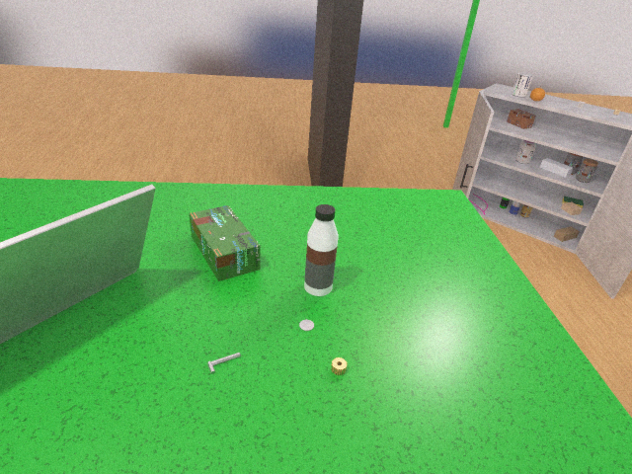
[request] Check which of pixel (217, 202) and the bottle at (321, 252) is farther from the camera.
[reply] pixel (217, 202)
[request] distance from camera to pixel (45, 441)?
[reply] 489 millimeters
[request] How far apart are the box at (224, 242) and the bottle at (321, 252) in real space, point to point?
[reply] 178 millimeters
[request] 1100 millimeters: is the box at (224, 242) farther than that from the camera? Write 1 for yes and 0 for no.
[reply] 0
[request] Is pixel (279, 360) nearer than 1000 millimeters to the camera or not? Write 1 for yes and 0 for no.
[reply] 1
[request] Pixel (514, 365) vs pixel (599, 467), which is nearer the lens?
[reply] pixel (599, 467)
